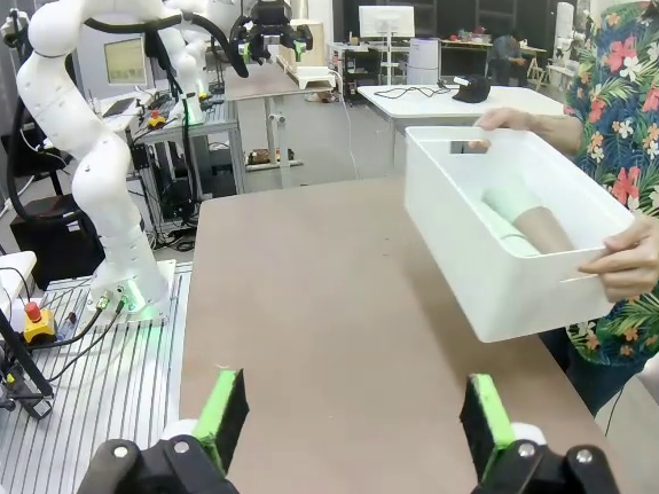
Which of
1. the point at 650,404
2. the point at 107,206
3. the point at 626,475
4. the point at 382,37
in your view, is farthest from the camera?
the point at 382,37

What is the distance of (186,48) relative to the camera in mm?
1969

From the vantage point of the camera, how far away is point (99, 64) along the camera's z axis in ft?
14.820

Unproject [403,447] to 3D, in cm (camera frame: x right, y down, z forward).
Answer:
(10.0, 26.7, 50.0)

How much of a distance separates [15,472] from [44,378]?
0.226m

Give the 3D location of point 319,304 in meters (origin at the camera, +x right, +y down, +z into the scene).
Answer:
(-0.019, 0.104, 0.743)

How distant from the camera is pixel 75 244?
1.930 metres

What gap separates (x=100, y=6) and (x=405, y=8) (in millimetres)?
4784

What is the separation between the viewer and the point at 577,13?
17.051 feet

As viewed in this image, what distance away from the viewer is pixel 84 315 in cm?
89.7

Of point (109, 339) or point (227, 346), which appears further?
point (109, 339)

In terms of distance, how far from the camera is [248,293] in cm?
77.2

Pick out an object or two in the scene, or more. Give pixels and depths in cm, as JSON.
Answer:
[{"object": "basket", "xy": [477, 268], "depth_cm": 47.8}]

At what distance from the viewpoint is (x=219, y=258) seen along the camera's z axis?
86.8 centimetres

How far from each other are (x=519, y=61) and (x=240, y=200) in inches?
224.33

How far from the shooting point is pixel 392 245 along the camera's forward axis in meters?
0.893

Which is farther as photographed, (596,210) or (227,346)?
(227,346)

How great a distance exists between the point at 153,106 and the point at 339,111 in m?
2.705
